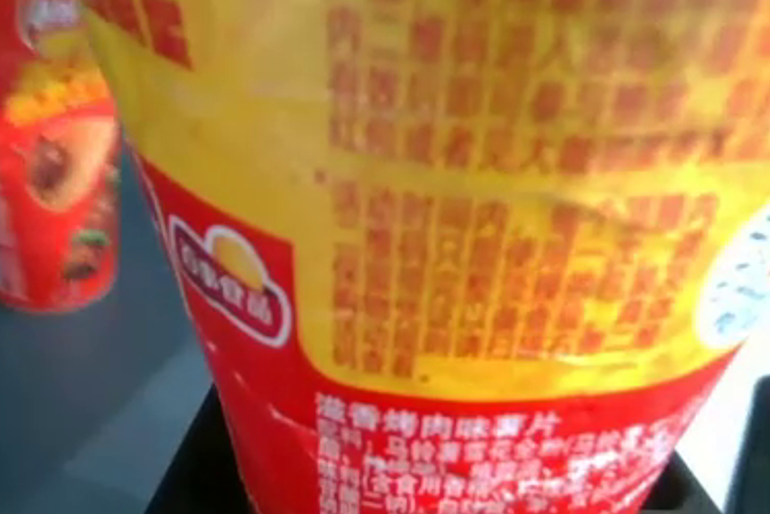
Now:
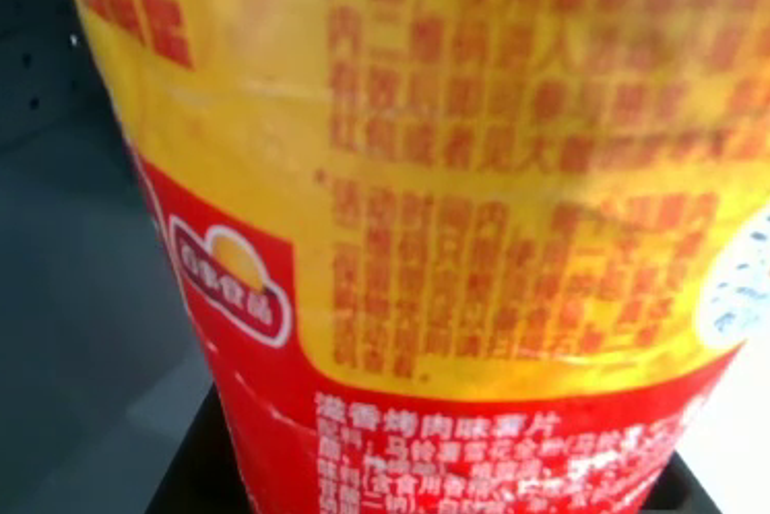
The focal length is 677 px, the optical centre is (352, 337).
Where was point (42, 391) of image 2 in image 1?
out of view
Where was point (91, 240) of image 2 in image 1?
out of view
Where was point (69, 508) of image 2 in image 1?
out of view
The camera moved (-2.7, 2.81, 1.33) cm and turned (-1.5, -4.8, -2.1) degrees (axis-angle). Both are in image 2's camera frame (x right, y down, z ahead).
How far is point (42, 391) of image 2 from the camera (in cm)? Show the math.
Match in image 1: out of view, so can't triangulate
Depth by eye: about 24.6 cm
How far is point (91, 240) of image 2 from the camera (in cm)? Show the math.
Match in image 1: out of view, so can't triangulate
Depth by eye: about 29.6 cm
